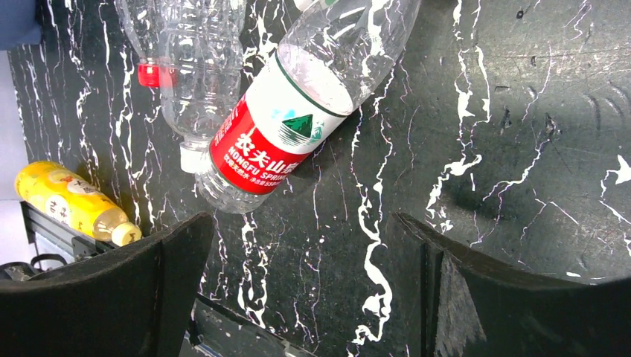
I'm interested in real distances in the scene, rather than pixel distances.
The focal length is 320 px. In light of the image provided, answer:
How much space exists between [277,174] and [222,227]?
144 millimetres

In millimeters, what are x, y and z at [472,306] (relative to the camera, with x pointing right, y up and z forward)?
(36, -29, 74)

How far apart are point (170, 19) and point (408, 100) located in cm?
18.6

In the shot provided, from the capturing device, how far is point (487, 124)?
191mm

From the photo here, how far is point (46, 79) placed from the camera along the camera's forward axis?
1.659ft

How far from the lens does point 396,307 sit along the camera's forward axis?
248mm

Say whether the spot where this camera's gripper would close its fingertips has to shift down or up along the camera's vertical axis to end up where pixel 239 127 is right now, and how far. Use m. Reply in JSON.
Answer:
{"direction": "up", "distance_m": 0.053}

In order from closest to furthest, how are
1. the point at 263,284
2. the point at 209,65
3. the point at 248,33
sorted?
the point at 209,65 → the point at 248,33 → the point at 263,284

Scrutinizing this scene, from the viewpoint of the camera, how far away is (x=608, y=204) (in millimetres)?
168

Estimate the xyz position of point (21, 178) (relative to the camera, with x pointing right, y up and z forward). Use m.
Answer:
(-0.422, 0.005, 0.457)

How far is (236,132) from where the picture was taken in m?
0.215

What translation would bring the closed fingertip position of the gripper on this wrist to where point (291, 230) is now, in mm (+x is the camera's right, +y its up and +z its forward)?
(-14, -26, 141)

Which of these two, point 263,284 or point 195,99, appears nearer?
point 195,99

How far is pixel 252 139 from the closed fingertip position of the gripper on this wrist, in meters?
0.082

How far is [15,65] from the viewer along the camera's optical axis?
1.841 feet

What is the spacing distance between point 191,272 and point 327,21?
0.470 ft

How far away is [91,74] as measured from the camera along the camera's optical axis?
426mm

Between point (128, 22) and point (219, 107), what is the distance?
0.112 meters

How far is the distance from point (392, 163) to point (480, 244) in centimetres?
7.7

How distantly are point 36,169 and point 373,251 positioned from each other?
49.7 cm

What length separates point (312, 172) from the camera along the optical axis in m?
0.265

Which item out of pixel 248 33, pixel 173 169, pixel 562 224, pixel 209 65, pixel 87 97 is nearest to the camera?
pixel 562 224

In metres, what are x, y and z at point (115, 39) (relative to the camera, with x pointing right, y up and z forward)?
(-0.239, 0.171, 0.381)

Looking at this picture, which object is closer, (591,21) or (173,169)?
(591,21)

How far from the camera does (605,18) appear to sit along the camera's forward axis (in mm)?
155

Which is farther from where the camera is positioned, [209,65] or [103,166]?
[103,166]

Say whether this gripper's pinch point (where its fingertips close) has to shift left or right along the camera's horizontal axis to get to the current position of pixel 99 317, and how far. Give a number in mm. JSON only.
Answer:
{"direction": "left", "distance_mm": 42}
